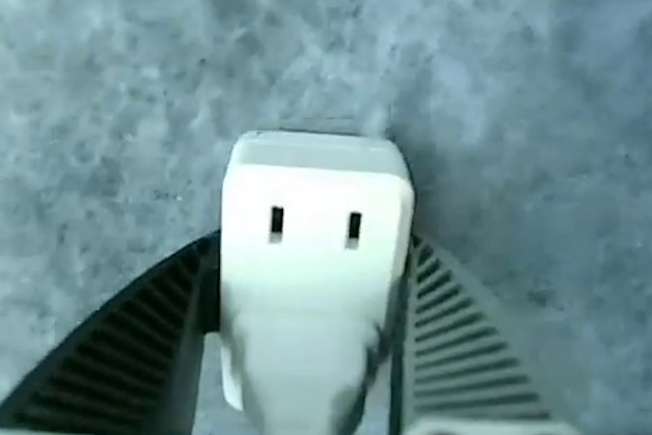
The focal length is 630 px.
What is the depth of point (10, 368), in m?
0.158
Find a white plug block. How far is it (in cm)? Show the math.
Pixel: (317, 205)
Edge pixels: (222, 269), (400, 273)
Apparent span = √((400 − 222)² + (273 − 269)²) = 178 px
Actual span ≈ 3.2 cm
Depth = focal length × actual span / apparent span = 630 × 3.2 / 178 = 11.3 cm
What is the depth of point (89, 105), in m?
0.129
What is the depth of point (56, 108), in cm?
12.9
